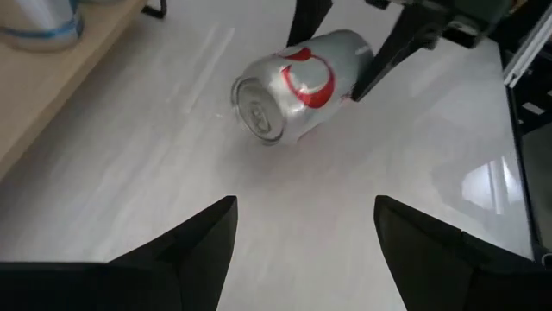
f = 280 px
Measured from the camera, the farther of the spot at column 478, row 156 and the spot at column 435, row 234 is the spot at column 478, row 156.
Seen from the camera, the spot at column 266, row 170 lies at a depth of 263 mm.
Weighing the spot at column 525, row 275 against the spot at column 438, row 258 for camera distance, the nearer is the spot at column 525, row 275.
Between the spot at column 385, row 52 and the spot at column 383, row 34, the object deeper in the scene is the spot at column 383, row 34.
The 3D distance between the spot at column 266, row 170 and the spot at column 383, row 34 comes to 305 mm.
